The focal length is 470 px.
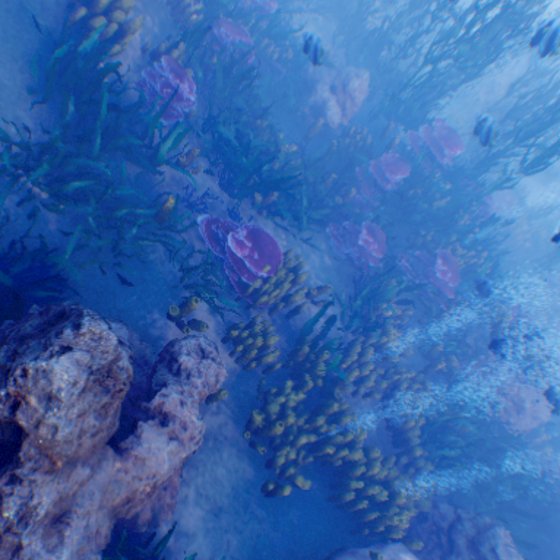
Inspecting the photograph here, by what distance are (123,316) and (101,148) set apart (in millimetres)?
2674

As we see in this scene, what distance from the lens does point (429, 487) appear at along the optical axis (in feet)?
29.2

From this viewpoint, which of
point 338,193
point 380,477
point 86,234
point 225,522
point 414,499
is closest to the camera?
point 225,522

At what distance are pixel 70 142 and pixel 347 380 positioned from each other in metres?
5.87

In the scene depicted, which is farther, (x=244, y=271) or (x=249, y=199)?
(x=249, y=199)

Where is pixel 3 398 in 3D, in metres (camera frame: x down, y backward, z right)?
(0.91, -3.24, -2.13)

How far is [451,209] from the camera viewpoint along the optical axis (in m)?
12.6

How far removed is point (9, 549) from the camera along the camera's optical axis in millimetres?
3376

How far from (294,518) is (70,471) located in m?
4.08

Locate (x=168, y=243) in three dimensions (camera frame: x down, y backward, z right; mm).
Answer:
(-548, -7330, -1785)

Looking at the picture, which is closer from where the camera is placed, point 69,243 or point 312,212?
point 69,243

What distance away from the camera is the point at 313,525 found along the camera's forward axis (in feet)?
22.4

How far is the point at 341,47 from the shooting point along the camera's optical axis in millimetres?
16424

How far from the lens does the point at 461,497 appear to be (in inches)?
379

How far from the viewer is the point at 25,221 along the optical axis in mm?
6142

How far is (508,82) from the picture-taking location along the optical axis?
24.1m

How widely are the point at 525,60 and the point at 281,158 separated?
2593cm

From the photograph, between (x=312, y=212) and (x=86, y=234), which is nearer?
(x=86, y=234)

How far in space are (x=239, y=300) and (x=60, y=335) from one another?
4683 mm

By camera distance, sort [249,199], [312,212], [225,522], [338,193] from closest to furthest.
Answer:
1. [225,522]
2. [249,199]
3. [312,212]
4. [338,193]

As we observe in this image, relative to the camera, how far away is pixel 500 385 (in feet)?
37.6

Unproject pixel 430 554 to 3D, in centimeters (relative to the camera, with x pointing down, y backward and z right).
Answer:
(454, -764, 244)

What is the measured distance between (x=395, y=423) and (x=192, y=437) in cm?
512
